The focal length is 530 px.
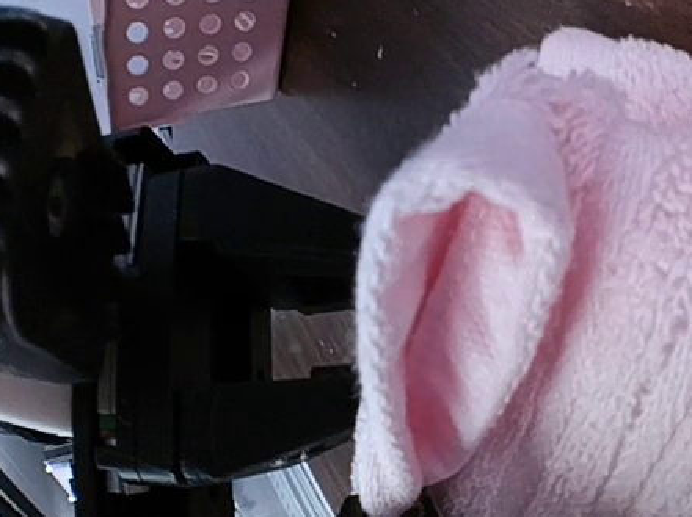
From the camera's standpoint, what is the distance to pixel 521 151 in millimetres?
77

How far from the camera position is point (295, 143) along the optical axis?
0.803 ft

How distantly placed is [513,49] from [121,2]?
0.475 ft

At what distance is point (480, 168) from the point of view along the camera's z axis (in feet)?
0.24

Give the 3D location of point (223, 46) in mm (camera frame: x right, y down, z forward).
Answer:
(-54, -91, 213)

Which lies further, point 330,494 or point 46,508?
point 46,508

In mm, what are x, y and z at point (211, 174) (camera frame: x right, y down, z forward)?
(-31, -19, 120)

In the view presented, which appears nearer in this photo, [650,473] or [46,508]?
[650,473]

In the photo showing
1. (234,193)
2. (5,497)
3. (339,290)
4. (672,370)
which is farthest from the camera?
(5,497)

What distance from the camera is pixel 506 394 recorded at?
81mm

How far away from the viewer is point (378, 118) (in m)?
0.18

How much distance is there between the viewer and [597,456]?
0.257 feet

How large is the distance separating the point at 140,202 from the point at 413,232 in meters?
0.07

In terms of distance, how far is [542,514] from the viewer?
8.5 cm

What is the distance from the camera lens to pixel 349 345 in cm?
24.1

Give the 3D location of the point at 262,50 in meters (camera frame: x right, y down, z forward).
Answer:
(-0.038, -0.092, 0.224)

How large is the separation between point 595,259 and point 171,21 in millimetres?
183

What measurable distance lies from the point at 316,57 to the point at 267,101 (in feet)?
0.21

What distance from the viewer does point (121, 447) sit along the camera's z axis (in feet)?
0.33

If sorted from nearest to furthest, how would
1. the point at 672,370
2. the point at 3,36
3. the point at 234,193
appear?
the point at 3,36, the point at 672,370, the point at 234,193

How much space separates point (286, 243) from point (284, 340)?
0.22 meters

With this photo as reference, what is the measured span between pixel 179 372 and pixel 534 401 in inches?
2.78

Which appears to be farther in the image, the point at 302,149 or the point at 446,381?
the point at 302,149
